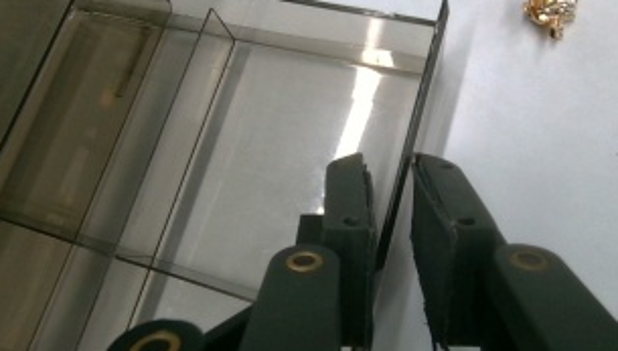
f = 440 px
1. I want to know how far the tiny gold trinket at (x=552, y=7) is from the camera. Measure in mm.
115
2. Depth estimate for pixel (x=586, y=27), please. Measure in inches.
4.7
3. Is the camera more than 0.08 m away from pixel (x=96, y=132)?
yes
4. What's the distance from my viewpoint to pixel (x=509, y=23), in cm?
12.6
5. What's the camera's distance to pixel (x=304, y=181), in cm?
11.3
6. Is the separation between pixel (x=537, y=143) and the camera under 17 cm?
yes
